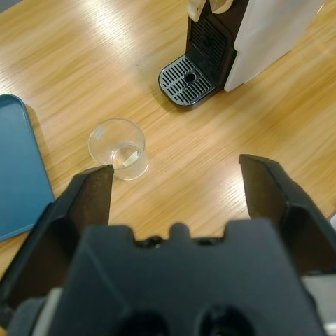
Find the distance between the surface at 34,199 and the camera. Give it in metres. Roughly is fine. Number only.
0.33
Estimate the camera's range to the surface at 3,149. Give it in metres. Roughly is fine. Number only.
0.35
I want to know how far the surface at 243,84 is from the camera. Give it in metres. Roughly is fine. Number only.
0.39
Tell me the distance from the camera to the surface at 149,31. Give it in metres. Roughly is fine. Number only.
0.42
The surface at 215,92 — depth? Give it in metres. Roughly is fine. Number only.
0.37
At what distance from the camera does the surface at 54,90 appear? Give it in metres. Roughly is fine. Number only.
0.38
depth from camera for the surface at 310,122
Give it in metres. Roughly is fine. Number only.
0.37
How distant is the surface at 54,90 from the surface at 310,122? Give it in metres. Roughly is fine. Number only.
0.46
